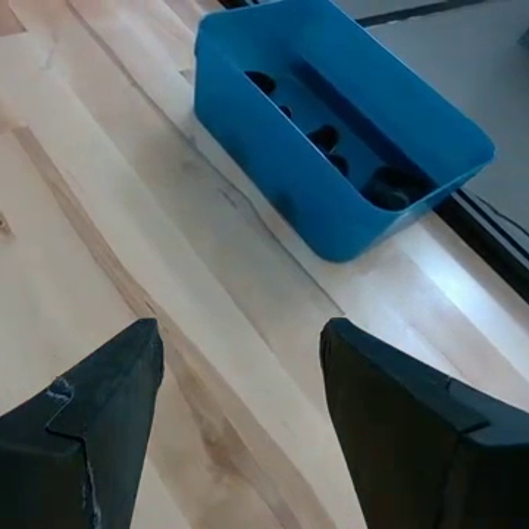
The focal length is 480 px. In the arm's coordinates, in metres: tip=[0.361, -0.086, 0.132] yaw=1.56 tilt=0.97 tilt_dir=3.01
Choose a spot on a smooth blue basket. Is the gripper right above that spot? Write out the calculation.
Smooth blue basket: at (347, 96)
Spot straight below the gripper: (174, 466)
Error right in the picture ~ 0.126 m
Error up in the picture ~ 0.277 m
Picture right, in the arm's axes = (cos(yaw), sin(yaw)) = (cos(1.56), sin(1.56)) = (0.011, 1.000)
Picture up, in the arm's axes = (-sin(yaw), cos(yaw)) = (-1.000, 0.011)
Move = error right * picture right + error up * picture up = 0.126 * (0.011, 1.000) + 0.277 * (-1.000, 0.011) = (-0.276, 0.129) m
New position = tip + move = (0.361, -0.086) + (-0.276, 0.129) = (0.085, 0.043) m
Length of the move = sqrt((-0.276)**2 + 0.129**2) = 0.305 m
Lined up (within 0.02 m)? 0.305 >= 0.02, so no
